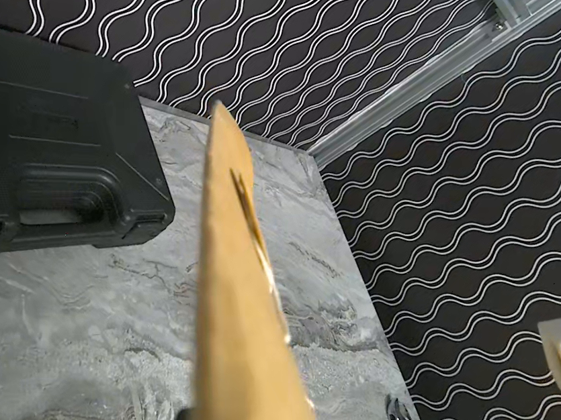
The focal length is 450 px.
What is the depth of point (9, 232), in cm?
32.4
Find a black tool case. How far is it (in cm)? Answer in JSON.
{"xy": [19, 160], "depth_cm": 34.8}
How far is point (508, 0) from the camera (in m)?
0.648
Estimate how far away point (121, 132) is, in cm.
44.1
